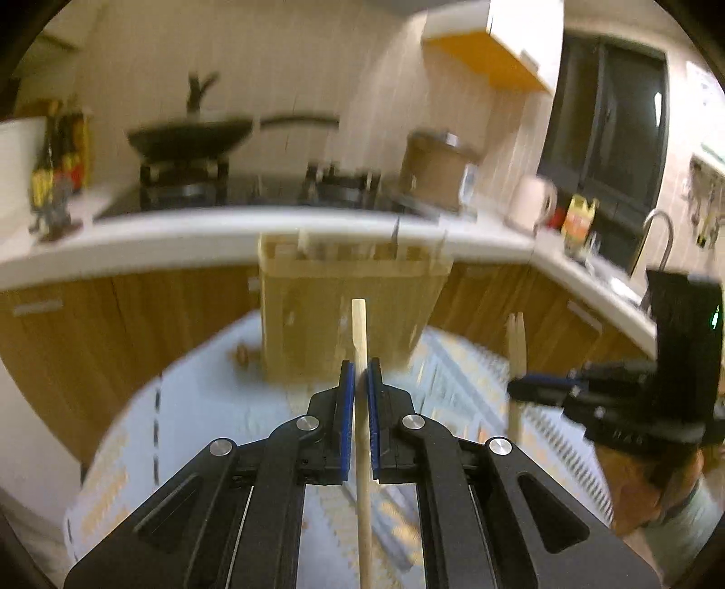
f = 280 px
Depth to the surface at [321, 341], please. 26.5 cm, roughly.
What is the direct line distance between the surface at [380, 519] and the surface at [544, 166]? 170.9 cm
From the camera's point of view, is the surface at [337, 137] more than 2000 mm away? No.
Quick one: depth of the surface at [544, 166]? Approximately 118.8 cm.
